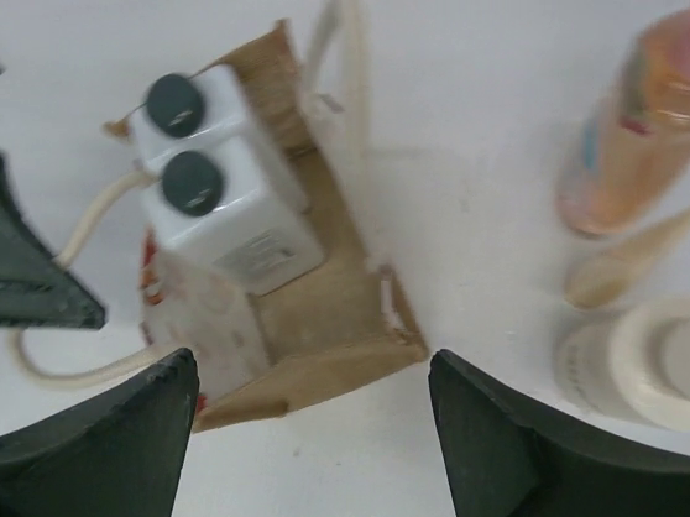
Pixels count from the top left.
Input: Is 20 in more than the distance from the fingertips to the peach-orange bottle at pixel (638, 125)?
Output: yes
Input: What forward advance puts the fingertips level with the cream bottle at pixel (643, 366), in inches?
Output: approx. 1.8 in
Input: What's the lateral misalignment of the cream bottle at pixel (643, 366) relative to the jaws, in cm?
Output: 16.4 cm to the right
